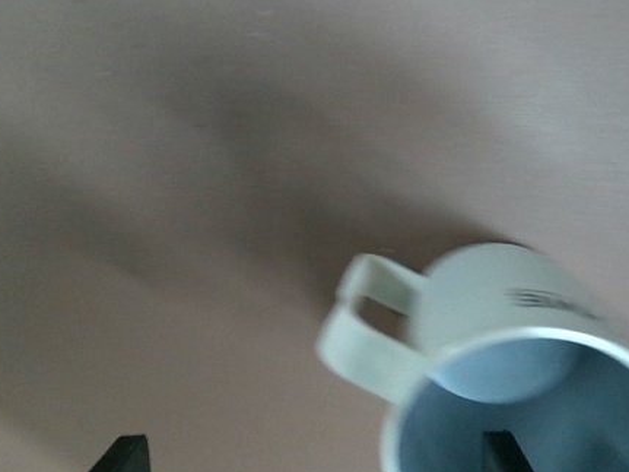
From the end effector fingertips to the cup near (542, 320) it is 0.072 metres.
